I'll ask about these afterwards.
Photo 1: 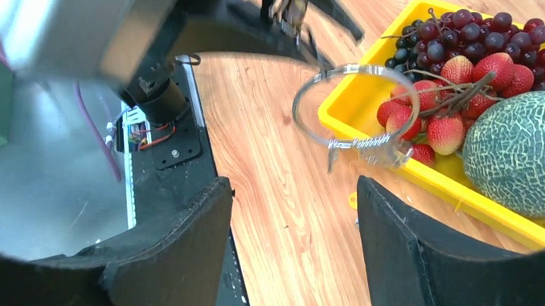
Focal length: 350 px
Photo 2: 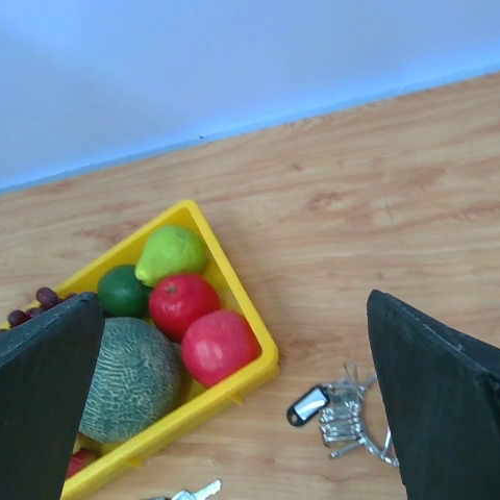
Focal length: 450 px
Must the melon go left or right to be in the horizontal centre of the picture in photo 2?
right
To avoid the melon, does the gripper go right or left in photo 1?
left
